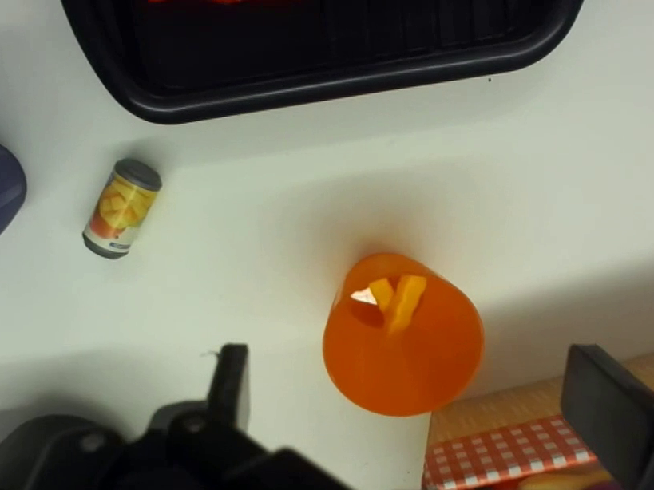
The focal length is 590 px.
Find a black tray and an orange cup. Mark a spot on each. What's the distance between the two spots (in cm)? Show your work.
Black tray: pixel (194, 58), depth: about 31.3 cm
Orange cup: pixel (400, 372), depth: about 34.1 cm
Gap across the image: about 20.7 cm
Depth gap = 34.1 - 31.3 = 2.8 cm
Total distance = sqrt(gap across the image^2 + depth gap^2) = sqrt(20.7^2 + 2.8^2) = 20.9 cm
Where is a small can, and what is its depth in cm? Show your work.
Pixel: (123, 204)
Opposite edges: (99, 253), (144, 164)
Size in pixels = sqrt((144 - 99)^2 + (253 - 164)^2) = 100 px
Actual size: about 5.6 cm
Depth = focal length * actual size / size in pixels = 590 * 5.6 / 100 = 33.0 cm
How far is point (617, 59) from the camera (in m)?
0.307
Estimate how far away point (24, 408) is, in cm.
39.8
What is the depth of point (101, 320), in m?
0.372
